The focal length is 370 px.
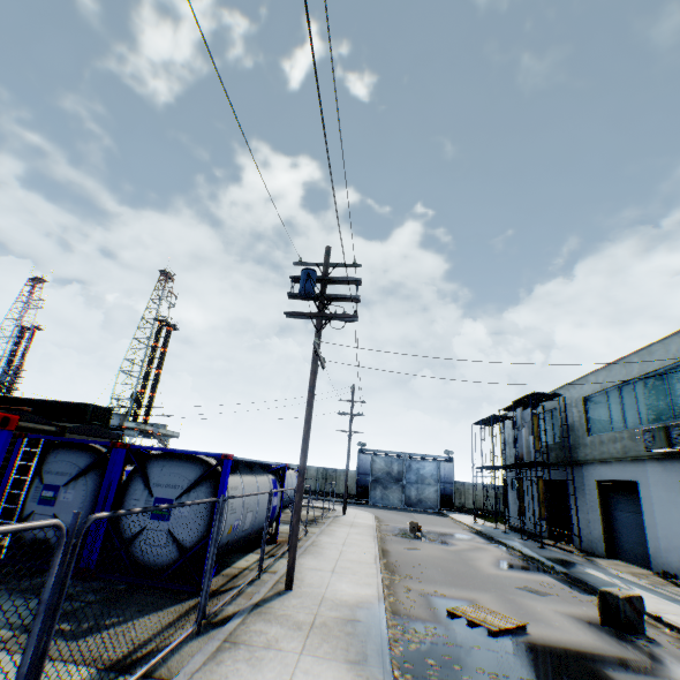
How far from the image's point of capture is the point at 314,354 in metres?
11.1

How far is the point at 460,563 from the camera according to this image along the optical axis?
51.2 feet

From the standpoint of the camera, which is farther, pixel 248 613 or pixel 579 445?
pixel 579 445

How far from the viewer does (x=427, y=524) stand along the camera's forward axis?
28506mm

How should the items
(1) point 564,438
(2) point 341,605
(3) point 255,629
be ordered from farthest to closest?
(1) point 564,438 > (2) point 341,605 > (3) point 255,629

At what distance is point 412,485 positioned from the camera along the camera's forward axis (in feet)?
146

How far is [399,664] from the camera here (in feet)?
21.0

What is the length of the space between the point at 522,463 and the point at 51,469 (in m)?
26.1

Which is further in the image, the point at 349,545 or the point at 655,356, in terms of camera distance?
the point at 655,356

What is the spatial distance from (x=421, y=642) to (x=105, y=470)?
27.8 ft

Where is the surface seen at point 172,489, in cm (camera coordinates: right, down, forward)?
(-417, 372, 898)

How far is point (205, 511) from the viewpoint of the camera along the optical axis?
886cm

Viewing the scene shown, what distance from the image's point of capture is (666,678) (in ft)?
23.3

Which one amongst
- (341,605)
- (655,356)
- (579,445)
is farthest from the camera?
(579,445)

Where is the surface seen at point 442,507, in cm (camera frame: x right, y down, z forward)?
(1181, 1965, 4319)

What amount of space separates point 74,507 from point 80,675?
5.44 m

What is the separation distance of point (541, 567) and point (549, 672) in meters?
11.8

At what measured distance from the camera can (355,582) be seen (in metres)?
10.3

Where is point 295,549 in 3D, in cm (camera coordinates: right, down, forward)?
(-115, 536, 933)

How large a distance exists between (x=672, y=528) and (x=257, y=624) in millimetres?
18319

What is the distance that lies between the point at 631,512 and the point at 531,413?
22.2 feet

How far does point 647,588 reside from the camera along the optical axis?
1375 centimetres

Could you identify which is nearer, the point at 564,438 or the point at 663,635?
the point at 663,635
